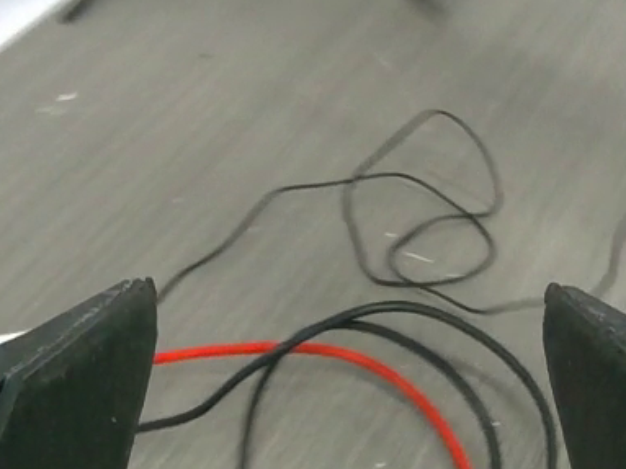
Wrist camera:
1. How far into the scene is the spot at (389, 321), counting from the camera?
413 mm
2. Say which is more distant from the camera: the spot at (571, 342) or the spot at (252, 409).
The spot at (252, 409)
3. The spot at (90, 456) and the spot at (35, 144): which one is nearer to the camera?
The spot at (90, 456)
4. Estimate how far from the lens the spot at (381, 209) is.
460 mm
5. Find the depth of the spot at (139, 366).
142 mm
